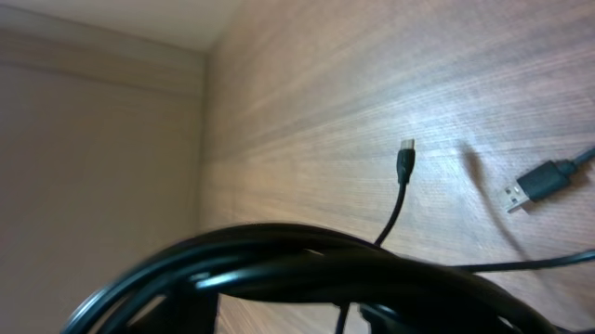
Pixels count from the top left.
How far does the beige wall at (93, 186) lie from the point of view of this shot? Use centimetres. 63.8
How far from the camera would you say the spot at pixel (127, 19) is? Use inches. 23.5
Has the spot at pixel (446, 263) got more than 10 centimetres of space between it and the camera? yes
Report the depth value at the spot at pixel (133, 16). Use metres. 0.585
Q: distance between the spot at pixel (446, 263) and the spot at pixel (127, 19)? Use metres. 0.690
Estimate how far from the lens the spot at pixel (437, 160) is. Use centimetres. 19.9
